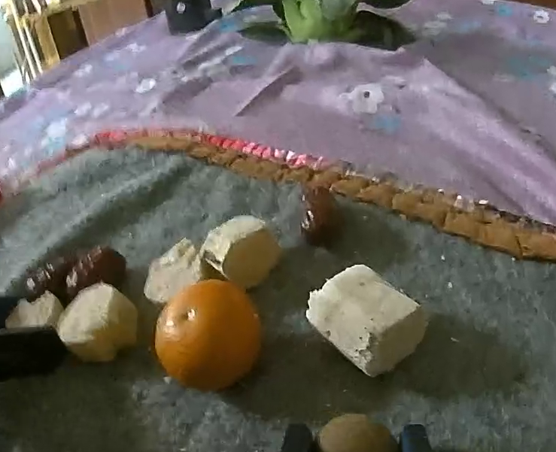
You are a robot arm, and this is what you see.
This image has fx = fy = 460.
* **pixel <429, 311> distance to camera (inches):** 5.9
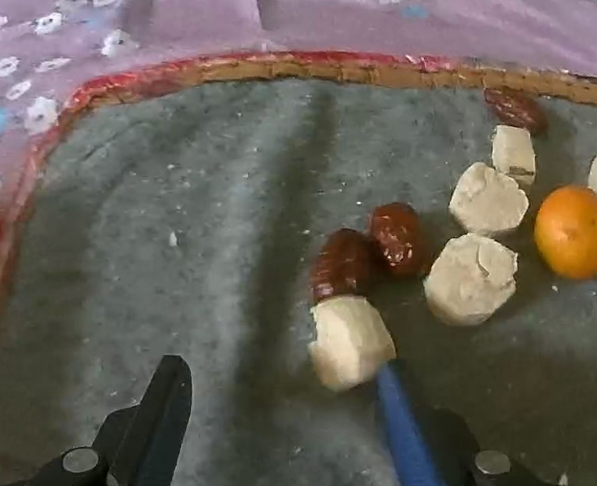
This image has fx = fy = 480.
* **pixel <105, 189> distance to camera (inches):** 7.0
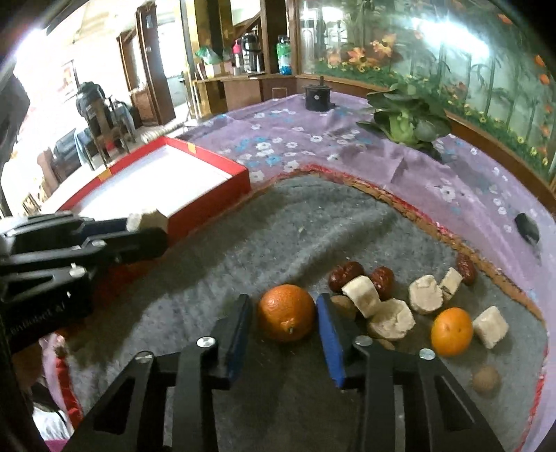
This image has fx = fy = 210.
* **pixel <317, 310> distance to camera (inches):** 4.6
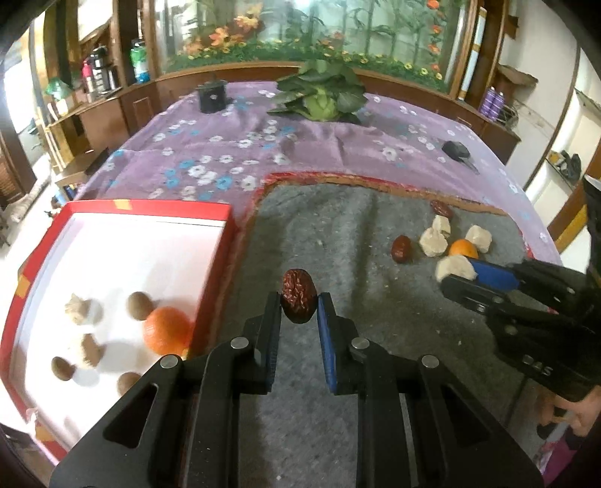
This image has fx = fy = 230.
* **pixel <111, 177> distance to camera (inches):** 10.3
